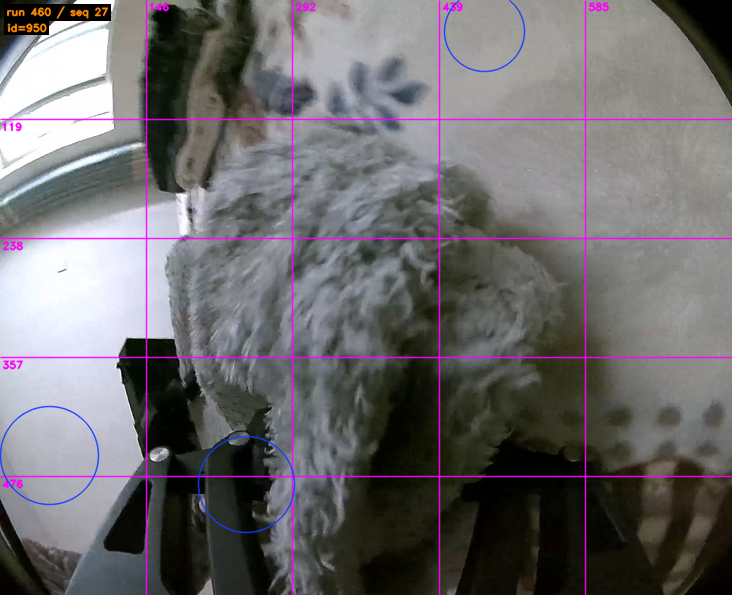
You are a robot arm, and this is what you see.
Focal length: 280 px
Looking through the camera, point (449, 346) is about 2 in away.
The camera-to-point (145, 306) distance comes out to 63 in.
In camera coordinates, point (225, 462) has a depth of 3 in.
